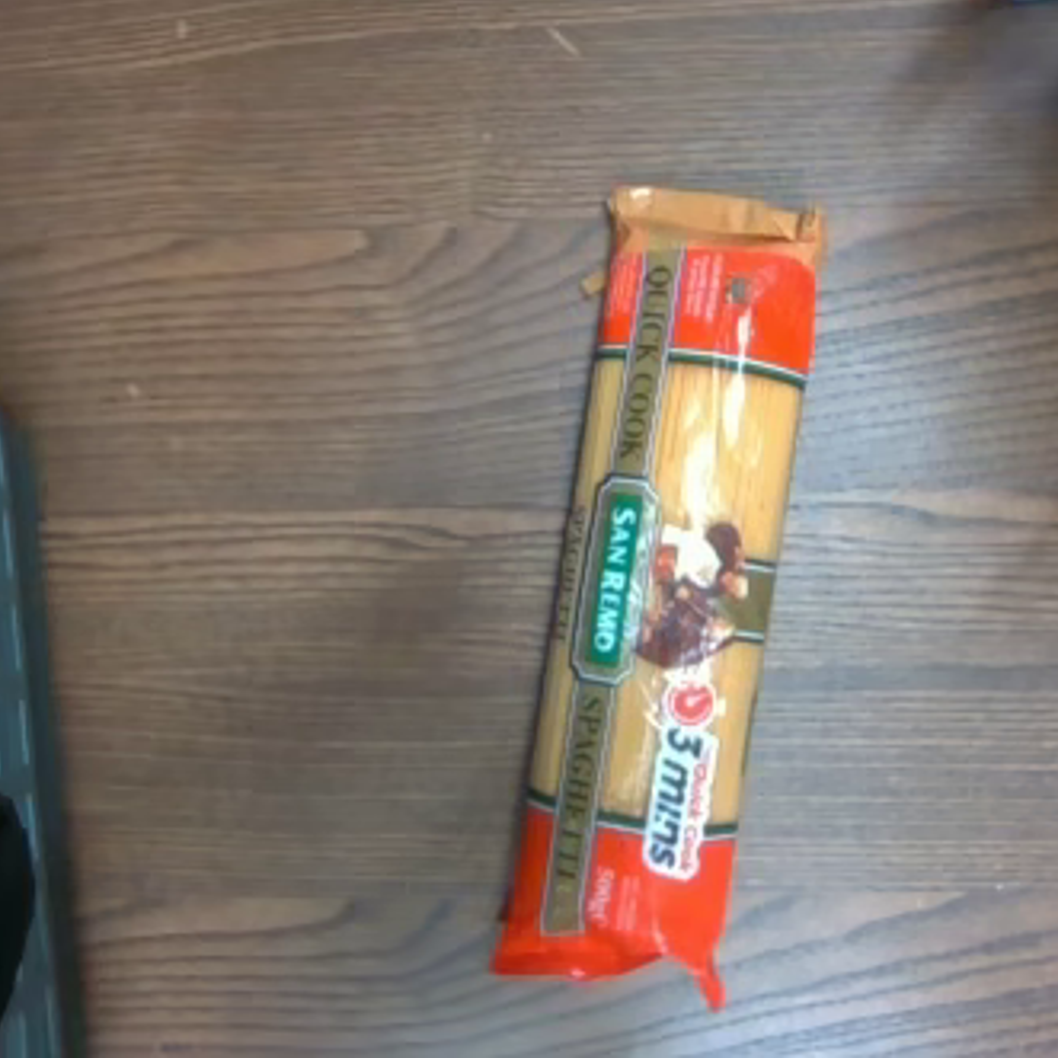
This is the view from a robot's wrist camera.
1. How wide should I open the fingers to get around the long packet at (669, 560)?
Somewhere near 8.3 centimetres.
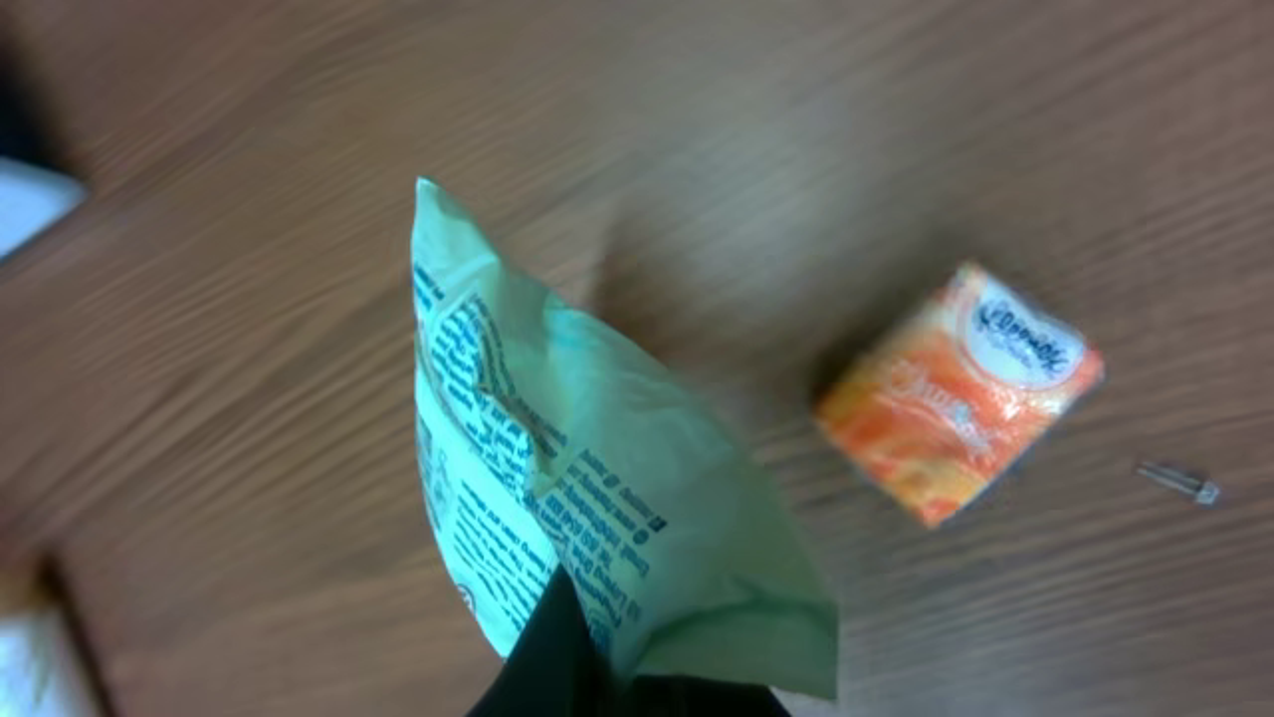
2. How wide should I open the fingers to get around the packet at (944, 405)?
Somewhere near 7.1 centimetres.
